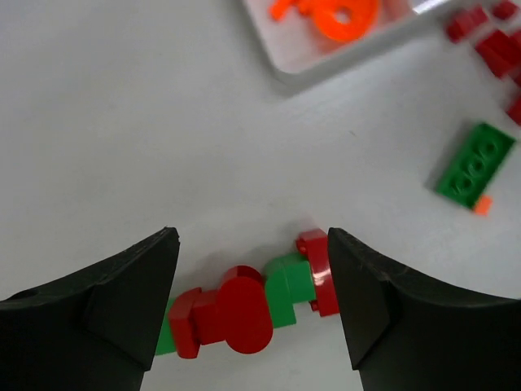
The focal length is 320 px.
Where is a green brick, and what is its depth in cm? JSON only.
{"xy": [470, 171], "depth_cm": 24.8}
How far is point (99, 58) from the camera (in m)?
0.274
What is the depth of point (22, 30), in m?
0.277
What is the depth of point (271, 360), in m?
0.291
